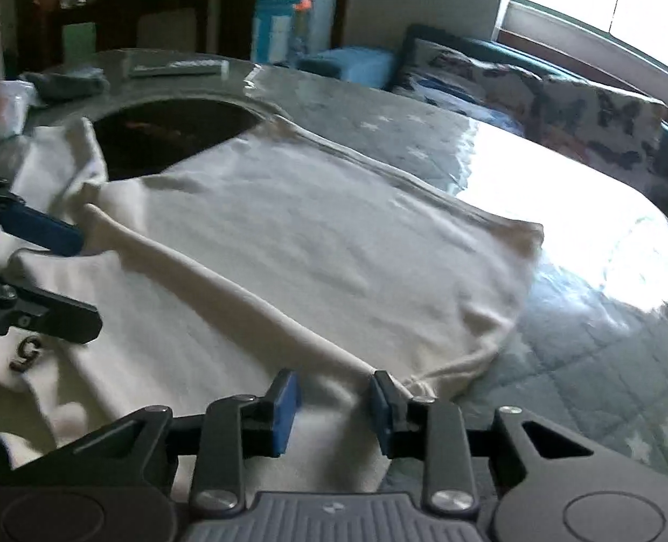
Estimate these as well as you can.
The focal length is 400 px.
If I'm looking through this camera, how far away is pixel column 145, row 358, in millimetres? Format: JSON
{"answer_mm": 159}
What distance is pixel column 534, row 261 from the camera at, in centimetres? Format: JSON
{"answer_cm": 27.2}
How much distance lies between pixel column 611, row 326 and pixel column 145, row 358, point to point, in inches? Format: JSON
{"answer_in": 11.4}
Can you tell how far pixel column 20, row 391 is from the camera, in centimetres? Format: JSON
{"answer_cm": 14.3}
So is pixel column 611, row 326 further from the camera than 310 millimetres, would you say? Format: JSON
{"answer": false}
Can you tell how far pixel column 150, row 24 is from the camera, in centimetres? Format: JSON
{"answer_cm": 219.6}
